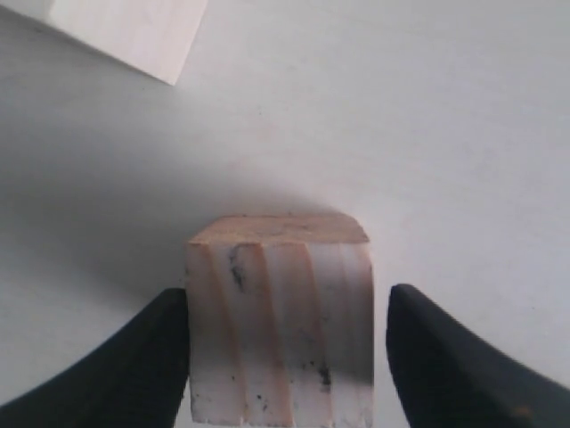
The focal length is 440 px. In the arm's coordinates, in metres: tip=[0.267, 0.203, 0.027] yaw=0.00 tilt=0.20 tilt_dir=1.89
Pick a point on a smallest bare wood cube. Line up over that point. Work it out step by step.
Smallest bare wood cube: at (280, 285)
Spot straight below the gripper: (289, 319)
Gap right in the image ≈ -0.003 m
Gap up in the image ≈ 0.012 m
Image right, in the arm's axes = (cos(yaw), sin(yaw)) = (cos(0.00), sin(0.00)) = (1.000, 0.000)
Image up, in the arm's axes = (-sin(yaw), cos(yaw)) = (0.000, 1.000)
Move = gap right × image right + gap up × image up = -0.003 × (1.000, 0.000) + 0.012 × (0.000, 1.000) = (-0.003, 0.012) m
Target = tip + move = (0.267, 0.203) + (-0.003, 0.012) = (0.264, 0.215) m
Length of the move = √((-0.003)² + 0.012²) = 0.012 m
Lined up already (within 0.02 m)? 0.012 < 0.02, so yes
